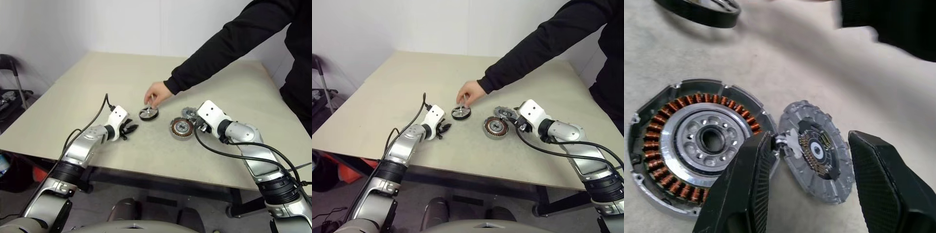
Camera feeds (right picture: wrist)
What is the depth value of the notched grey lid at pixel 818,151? The camera is 19.1 centimetres from the notched grey lid at pixel 818,151.
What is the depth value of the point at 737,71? The camera is 21.3 centimetres from the point at 737,71.
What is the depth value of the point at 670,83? The camera is 17.6 centimetres from the point at 670,83.
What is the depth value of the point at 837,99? The camera is 26.2 centimetres from the point at 837,99.
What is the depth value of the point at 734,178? The camera is 6.9 centimetres from the point at 734,178.
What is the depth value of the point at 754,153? The camera is 7.7 centimetres from the point at 754,153.
